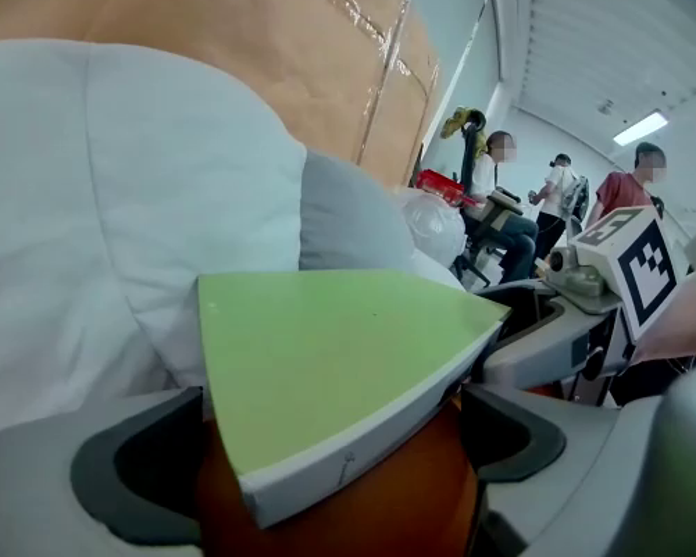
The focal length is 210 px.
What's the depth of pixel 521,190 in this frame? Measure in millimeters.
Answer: About 2790 millimeters
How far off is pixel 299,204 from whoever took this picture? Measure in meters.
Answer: About 0.233 meters
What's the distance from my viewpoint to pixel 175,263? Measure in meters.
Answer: About 0.118 meters
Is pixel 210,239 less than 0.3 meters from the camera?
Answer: Yes
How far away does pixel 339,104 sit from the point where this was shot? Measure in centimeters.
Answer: About 36.0 centimeters
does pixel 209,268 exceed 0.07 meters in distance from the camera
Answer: Yes
